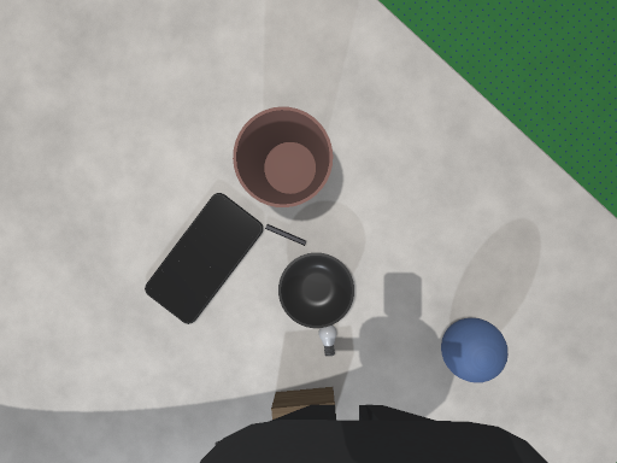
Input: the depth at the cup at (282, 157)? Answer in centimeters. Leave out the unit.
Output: 50.2
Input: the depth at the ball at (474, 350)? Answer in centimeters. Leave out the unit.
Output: 44.5
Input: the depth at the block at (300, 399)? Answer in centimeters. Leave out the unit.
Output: 48.8
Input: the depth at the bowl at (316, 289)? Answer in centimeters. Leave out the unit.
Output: 50.7
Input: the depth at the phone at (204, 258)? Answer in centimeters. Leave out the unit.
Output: 50.5
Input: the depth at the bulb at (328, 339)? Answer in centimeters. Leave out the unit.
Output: 49.3
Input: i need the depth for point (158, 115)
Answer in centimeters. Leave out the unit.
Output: 50.8
